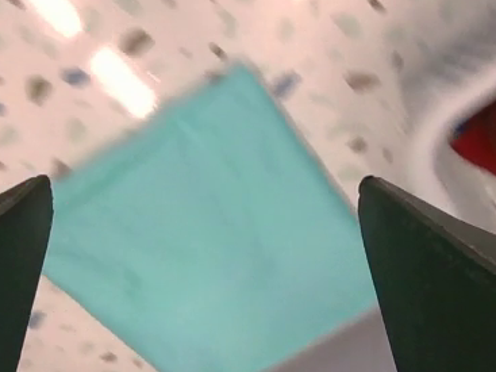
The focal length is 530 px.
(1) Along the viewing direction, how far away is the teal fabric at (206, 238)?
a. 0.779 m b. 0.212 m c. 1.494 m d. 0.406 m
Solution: d
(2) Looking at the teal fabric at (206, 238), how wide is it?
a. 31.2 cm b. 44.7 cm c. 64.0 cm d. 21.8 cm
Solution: d
